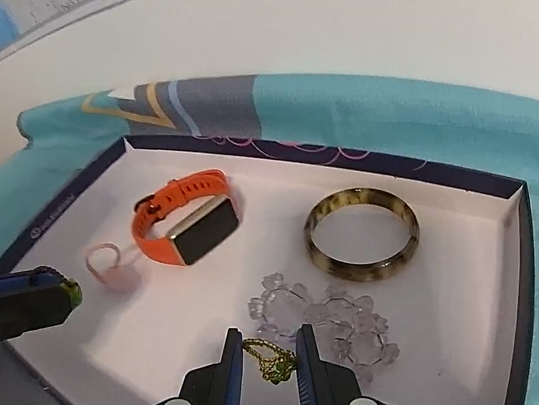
How wide does the hand have to open to take the orange watch located at [215, 220]?
6.2cm
